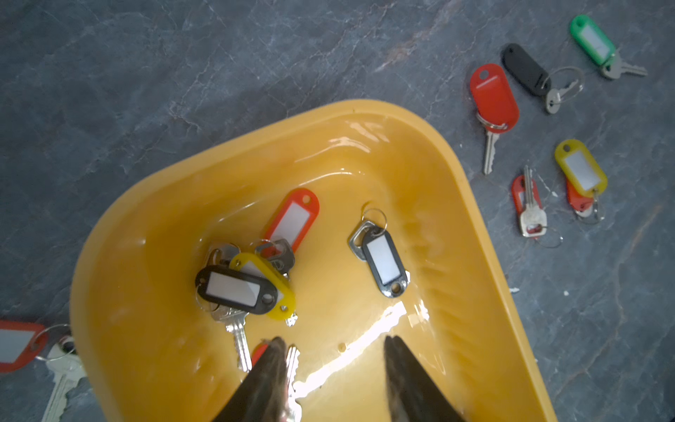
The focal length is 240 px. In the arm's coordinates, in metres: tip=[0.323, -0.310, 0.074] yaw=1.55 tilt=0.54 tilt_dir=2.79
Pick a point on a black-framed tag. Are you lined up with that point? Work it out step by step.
Black-framed tag: pixel (228, 287)
Where the gripper would land: (317, 297)
Gap right in the image ≈ -0.054 m
Gap up in the image ≈ 0.011 m
Image right, in the arm's axes = (cos(yaw), sin(yaw)) = (cos(1.55), sin(1.55)) = (0.021, 1.000)
Image up, in the arm's axes = (-sin(yaw), cos(yaw)) = (-1.000, 0.021)
Move = gap right · image right + gap up · image up = -0.054 · (0.021, 1.000) + 0.011 · (-1.000, 0.021) = (-0.012, -0.054) m
Target = tip + move = (0.323, -0.310) + (-0.012, -0.054) = (0.311, -0.364) m
Distance to move = √((-0.012)² + (-0.054)²) = 0.055 m
Lined up (within 0.02 m)? 0.055 ≥ 0.02, so no
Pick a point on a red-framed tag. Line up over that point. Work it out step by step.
Red-framed tag: pixel (488, 84)
Where the gripper would land: (317, 297)
Gap right in the image ≈ 0.127 m
Gap up in the image ≈ 0.143 m
Image right, in the arm's axes = (cos(yaw), sin(yaw)) = (cos(1.55), sin(1.55)) = (0.021, 1.000)
Image up, in the arm's axes = (-sin(yaw), cos(yaw)) = (-1.000, 0.021)
Move = gap right · image right + gap up · image up = 0.127 · (0.021, 1.000) + 0.143 · (-1.000, 0.021) = (-0.140, 0.130) m
Target = tip + move = (0.323, -0.310) + (-0.140, 0.130) = (0.183, -0.180) m
Distance to move = √((-0.140)² + 0.130²) = 0.191 m
Lined up to begin with (within 0.02 m)? 0.191 ≥ 0.02, so no
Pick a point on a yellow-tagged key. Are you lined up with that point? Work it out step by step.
Yellow-tagged key: pixel (582, 170)
Where the gripper would land: (317, 297)
Gap right in the image ≈ 0.216 m
Gap up in the image ≈ 0.086 m
Image right, in the arm's axes = (cos(yaw), sin(yaw)) = (cos(1.55), sin(1.55)) = (0.021, 1.000)
Image up, in the arm's axes = (-sin(yaw), cos(yaw)) = (-1.000, 0.021)
Move = gap right · image right + gap up · image up = 0.216 · (0.021, 1.000) + 0.086 · (-1.000, 0.021) = (-0.081, 0.218) m
Target = tip + move = (0.323, -0.310) + (-0.081, 0.218) = (0.242, -0.092) m
Distance to move = √((-0.081)² + 0.218²) = 0.233 m
Lined up (within 0.02 m)? 0.233 ≥ 0.02, so no
